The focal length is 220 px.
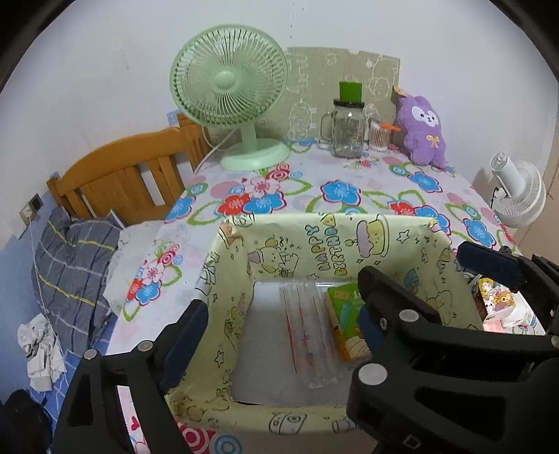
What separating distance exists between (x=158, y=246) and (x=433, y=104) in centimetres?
80.5

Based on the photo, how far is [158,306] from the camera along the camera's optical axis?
23.3 centimetres

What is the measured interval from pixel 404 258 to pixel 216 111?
0.37 meters

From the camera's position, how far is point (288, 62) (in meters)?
0.41

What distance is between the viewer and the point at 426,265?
162mm

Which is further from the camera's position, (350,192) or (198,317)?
(350,192)

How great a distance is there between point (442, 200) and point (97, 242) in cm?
103.4

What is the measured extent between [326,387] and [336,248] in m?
0.13

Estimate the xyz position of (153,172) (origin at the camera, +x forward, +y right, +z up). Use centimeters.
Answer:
(60.6, -43.5, 24.3)

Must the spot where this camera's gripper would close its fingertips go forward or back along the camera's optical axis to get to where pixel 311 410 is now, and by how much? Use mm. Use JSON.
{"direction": "back", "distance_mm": 38}

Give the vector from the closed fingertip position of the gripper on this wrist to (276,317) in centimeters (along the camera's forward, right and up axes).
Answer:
(7.2, -0.5, -3.8)

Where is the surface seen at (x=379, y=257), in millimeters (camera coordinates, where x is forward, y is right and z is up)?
(190, 93, -13)

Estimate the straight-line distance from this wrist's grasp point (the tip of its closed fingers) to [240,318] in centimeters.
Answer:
7.4

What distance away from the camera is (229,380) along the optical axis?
14.3cm

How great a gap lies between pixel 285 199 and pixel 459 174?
1.656 ft

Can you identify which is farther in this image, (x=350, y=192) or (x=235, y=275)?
(x=350, y=192)

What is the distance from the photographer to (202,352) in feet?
0.38

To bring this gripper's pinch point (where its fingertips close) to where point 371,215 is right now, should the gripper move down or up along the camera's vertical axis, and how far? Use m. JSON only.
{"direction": "up", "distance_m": 0.058}

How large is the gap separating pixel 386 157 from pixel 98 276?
3.131 feet

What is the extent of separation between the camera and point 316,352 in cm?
16.8

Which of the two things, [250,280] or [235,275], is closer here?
[235,275]

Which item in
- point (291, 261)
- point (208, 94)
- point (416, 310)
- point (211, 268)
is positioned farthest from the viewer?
point (208, 94)

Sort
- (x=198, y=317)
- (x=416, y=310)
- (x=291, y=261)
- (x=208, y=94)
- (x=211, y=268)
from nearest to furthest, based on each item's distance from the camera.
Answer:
(x=416, y=310) < (x=198, y=317) < (x=211, y=268) < (x=291, y=261) < (x=208, y=94)

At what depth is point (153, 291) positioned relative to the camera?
24.9 centimetres

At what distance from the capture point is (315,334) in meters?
0.18

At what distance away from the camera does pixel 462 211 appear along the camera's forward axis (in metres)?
0.31

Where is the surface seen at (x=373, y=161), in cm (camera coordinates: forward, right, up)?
(45.6, 22.1, 19.9)
